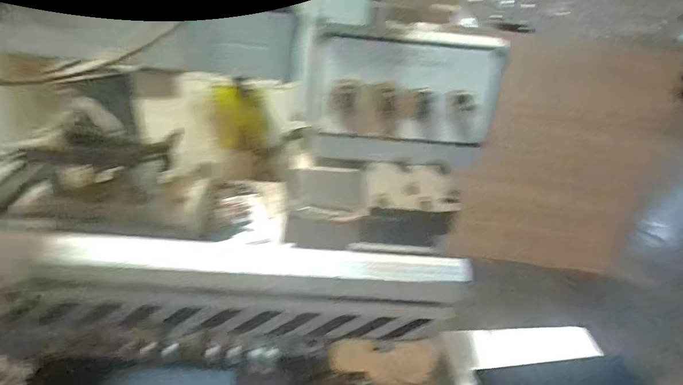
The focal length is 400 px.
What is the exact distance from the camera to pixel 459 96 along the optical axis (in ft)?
1.553

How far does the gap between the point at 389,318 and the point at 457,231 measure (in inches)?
56.40

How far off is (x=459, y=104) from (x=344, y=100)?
0.457 feet

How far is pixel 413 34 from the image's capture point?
447mm

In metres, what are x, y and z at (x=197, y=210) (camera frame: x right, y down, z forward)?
(-0.302, 0.038, 0.827)

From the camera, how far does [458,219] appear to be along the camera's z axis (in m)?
1.843

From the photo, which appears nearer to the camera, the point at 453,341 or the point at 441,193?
the point at 441,193

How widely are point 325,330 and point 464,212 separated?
1436mm

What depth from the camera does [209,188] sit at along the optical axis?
34.39 inches

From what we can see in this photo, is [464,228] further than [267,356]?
Yes

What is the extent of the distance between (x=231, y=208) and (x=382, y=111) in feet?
2.048

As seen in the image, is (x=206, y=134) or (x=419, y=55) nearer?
(x=419, y=55)

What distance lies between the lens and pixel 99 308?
50.6 centimetres

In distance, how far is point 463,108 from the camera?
1.572 feet

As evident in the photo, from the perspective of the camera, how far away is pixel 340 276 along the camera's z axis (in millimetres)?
451

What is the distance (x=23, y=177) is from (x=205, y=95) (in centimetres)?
85.4

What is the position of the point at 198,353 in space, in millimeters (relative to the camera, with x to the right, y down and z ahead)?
(-215, 241, 594)

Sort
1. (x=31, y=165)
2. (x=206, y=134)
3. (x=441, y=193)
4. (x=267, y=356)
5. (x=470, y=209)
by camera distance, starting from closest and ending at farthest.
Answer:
1. (x=441, y=193)
2. (x=267, y=356)
3. (x=31, y=165)
4. (x=206, y=134)
5. (x=470, y=209)

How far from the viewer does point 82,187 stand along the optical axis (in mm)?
752

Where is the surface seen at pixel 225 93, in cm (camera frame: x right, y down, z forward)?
(-45.4, -38.9, 155.2)

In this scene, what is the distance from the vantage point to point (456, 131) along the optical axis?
0.495 m

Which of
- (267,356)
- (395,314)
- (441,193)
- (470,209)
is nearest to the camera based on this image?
(441,193)

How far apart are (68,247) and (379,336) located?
1.267 ft
